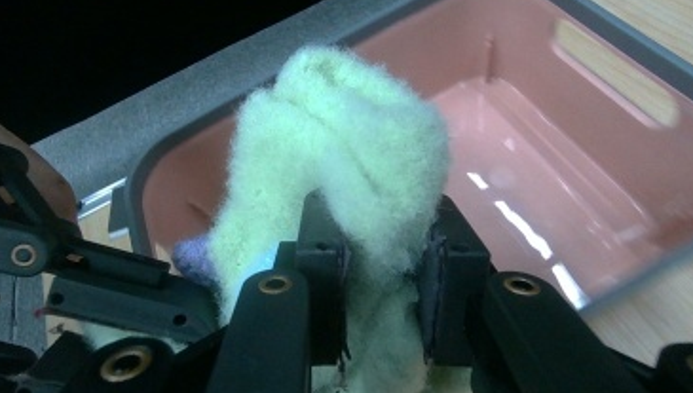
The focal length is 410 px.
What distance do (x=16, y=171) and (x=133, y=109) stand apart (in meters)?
1.059

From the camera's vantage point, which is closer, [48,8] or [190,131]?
[190,131]

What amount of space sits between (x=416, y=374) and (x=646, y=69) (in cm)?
19.5

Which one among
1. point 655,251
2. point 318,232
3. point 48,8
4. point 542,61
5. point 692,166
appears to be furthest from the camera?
point 48,8

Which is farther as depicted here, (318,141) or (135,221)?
(135,221)

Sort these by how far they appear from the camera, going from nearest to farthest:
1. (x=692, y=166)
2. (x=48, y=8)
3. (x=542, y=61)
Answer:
(x=692, y=166) → (x=542, y=61) → (x=48, y=8)

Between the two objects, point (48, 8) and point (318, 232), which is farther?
point (48, 8)

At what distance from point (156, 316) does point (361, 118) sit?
0.195ft

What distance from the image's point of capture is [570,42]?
0.759ft

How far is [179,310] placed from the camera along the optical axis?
84mm

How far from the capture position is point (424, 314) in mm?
83

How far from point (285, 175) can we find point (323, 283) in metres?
0.028

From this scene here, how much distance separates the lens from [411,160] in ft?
0.277

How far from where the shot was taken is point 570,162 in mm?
264

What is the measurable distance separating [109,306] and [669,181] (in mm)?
253

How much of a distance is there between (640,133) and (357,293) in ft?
0.680

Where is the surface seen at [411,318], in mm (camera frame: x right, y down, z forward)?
(13, 25, 85)

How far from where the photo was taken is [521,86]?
29.2 cm

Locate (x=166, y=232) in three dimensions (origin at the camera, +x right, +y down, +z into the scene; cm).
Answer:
(-10.8, 2.2, 24.2)

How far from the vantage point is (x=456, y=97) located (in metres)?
0.310

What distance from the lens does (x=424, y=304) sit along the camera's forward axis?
0.272ft

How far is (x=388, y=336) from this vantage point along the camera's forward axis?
8.4 centimetres

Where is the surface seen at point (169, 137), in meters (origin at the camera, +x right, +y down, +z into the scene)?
(-0.106, -0.035, 0.244)
